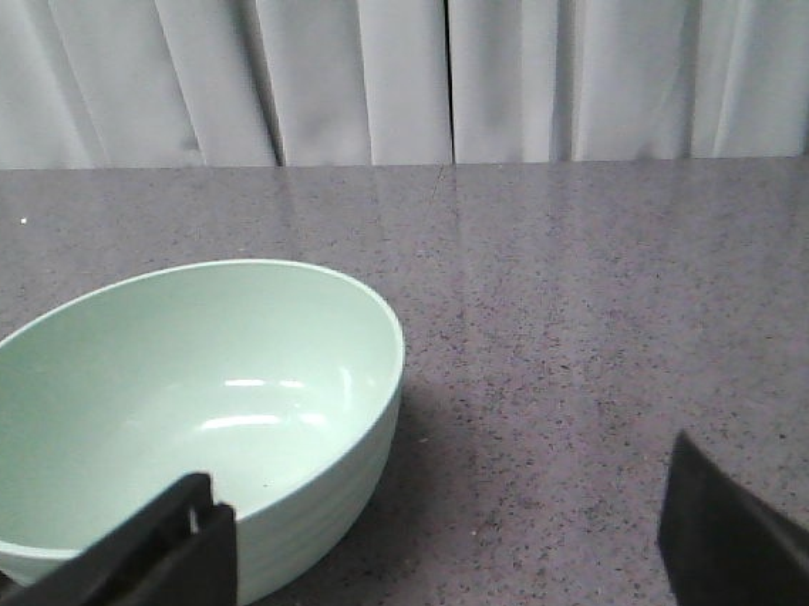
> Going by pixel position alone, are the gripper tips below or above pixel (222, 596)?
Above.
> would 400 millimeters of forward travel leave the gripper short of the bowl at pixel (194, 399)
No.
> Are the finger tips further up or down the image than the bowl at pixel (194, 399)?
Down.
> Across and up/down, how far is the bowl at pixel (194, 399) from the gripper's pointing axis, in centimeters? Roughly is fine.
Left: 14 centimeters, down: 11 centimeters.
